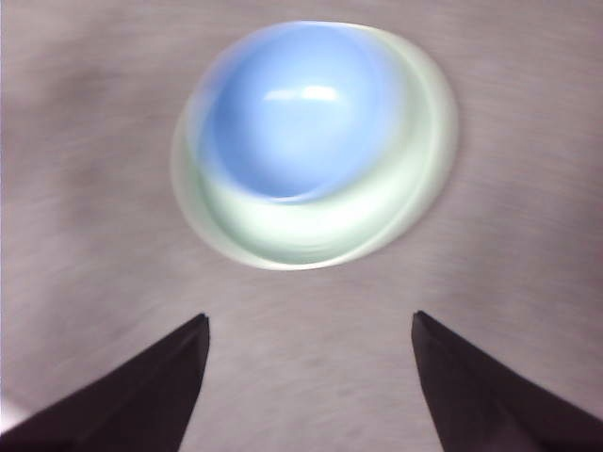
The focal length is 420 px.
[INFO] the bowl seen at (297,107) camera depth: 34.2 centimetres
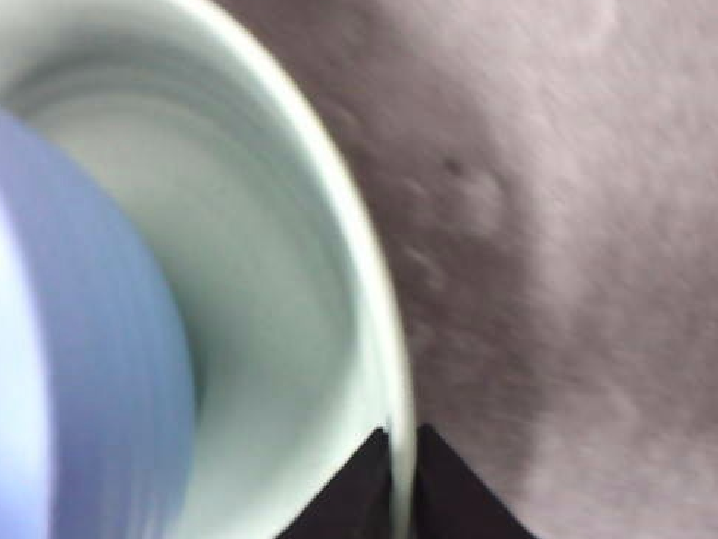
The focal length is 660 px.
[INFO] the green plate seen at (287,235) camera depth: 13.5 centimetres
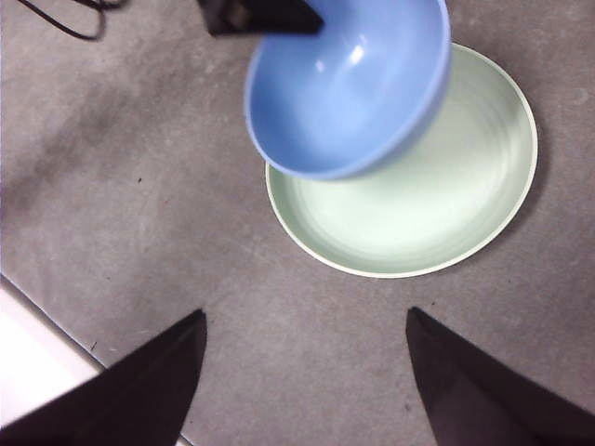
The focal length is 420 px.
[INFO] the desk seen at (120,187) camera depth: 41.8 centimetres
